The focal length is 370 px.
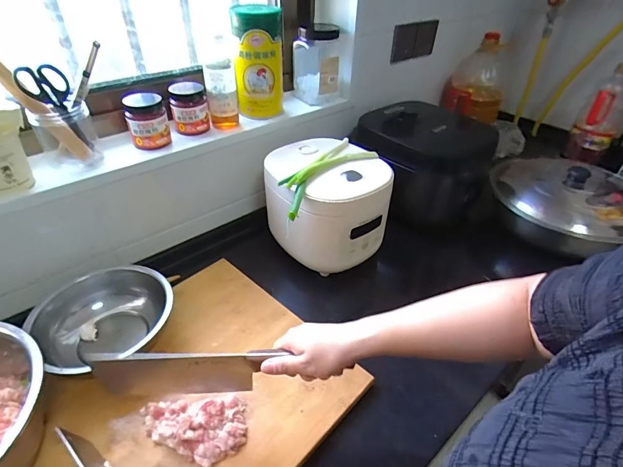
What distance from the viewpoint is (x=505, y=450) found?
0.670ft

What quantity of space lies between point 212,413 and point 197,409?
2.7 centimetres

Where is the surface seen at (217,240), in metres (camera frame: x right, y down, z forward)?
(-0.212, 0.015, 0.838)

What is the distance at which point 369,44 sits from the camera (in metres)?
1.023

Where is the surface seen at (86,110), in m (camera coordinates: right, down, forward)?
(-0.376, -0.206, 0.621)

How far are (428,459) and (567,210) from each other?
1.855 feet

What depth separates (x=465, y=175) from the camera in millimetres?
822

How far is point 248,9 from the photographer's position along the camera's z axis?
710 millimetres

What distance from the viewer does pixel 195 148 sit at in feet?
2.301

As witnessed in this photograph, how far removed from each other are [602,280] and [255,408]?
0.440 m

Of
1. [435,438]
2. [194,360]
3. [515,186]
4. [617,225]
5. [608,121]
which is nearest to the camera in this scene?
[194,360]

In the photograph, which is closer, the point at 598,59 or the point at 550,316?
the point at 550,316

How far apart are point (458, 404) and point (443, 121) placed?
594 millimetres

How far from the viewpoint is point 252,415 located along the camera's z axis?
51.7 centimetres

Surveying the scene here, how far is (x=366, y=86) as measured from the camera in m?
1.274

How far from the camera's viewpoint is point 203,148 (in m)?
0.704

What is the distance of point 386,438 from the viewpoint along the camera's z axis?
51.8cm

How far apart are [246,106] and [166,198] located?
0.838 ft

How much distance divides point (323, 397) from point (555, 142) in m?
1.241

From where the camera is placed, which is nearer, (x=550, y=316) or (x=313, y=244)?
(x=550, y=316)

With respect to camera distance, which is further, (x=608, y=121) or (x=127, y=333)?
(x=608, y=121)

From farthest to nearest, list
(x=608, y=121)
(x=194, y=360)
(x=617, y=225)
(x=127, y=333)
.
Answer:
(x=608, y=121), (x=617, y=225), (x=127, y=333), (x=194, y=360)

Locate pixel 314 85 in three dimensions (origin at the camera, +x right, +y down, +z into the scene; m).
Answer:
(0.007, -0.338, 0.842)
